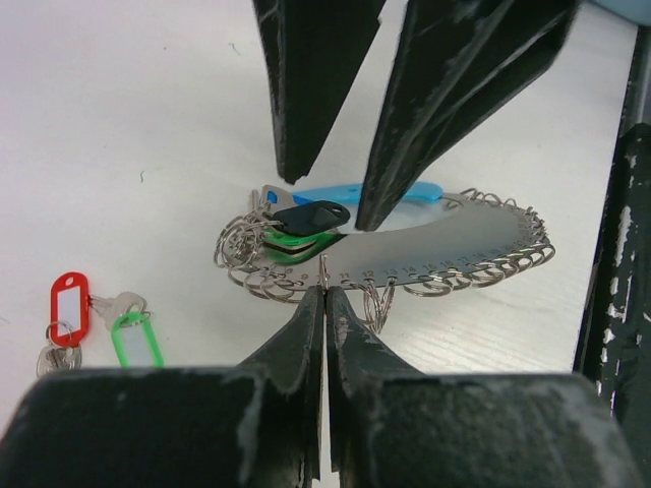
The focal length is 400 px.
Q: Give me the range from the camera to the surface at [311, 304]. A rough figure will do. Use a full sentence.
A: The camera's distance to the surface at [311, 304] comes out to 5 inches.
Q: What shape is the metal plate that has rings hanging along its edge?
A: It is a curved, crescent-like shape with rounded ends.
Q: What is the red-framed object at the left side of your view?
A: It is a plastic key tag with a blank label.
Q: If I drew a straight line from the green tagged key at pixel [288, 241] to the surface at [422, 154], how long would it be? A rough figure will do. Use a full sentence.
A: Between the green tagged key at pixel [288, 241] and the surface at [422, 154], the distance is 3 inches.
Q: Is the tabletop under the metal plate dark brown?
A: No, it's whitish.
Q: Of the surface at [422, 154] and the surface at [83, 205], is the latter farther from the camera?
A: yes
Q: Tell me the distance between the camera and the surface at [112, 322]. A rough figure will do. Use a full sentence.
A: The surface at [112, 322] sits 9 inches from the camera.
